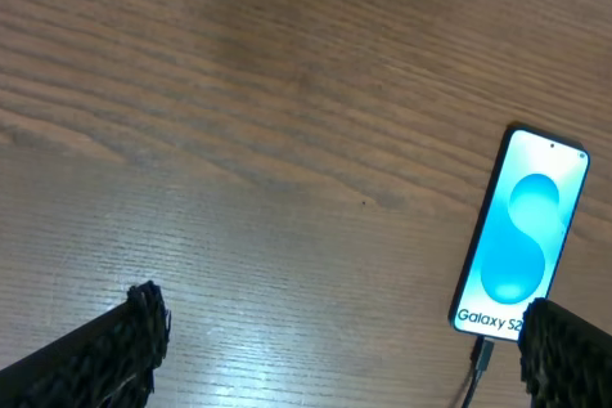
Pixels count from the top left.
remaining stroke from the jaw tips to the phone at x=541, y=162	8.4 inches.
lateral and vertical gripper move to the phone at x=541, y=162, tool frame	5.8 inches to the right; 2.2 inches down.
